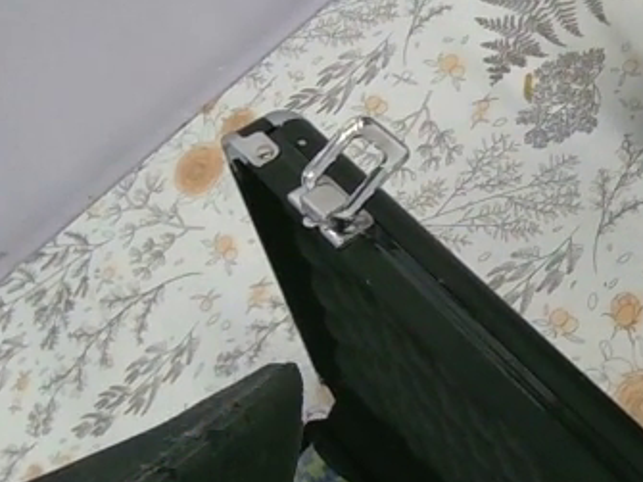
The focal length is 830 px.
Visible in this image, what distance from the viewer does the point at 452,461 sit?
1.211ft

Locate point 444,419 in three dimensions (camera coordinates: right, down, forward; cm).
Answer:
(5.0, 7.4, 33.7)

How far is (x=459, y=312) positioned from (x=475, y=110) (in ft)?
1.00

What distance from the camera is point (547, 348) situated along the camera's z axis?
236mm

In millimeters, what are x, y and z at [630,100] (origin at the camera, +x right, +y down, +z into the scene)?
(185, -86, 477)

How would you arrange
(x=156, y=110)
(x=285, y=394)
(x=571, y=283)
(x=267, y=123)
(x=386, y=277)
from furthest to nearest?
(x=156, y=110) > (x=571, y=283) > (x=267, y=123) > (x=386, y=277) > (x=285, y=394)

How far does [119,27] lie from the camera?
57.7 cm

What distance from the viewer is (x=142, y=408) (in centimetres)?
57.4

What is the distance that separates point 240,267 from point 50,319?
6.08 inches

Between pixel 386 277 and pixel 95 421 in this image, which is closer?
pixel 386 277

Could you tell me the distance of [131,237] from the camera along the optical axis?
2.068ft

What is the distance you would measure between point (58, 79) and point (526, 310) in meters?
0.34

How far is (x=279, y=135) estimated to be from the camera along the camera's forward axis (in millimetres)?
300

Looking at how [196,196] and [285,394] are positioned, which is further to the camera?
[196,196]

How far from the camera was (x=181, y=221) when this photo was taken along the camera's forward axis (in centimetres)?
61.3

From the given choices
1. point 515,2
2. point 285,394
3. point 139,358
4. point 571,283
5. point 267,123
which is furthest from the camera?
point 139,358

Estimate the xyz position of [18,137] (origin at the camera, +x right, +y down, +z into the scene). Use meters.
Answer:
(-0.193, -0.067, 0.605)

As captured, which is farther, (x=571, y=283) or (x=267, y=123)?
(x=571, y=283)

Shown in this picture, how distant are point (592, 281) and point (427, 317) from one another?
23.5 centimetres

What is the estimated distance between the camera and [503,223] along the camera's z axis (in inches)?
19.34

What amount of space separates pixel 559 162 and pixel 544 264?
2.58 inches

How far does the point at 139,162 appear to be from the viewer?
0.65 m

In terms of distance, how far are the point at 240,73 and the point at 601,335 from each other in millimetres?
335
